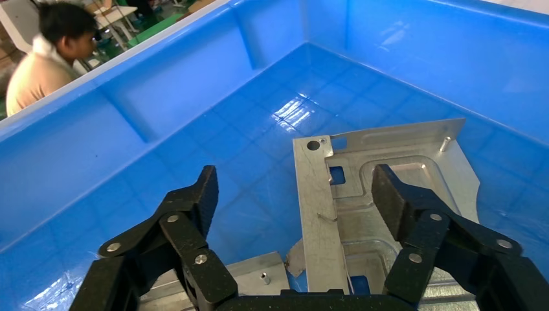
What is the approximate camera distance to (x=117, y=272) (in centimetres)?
8.6

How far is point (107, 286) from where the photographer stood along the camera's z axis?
3.19 inches

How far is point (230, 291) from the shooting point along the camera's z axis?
78mm
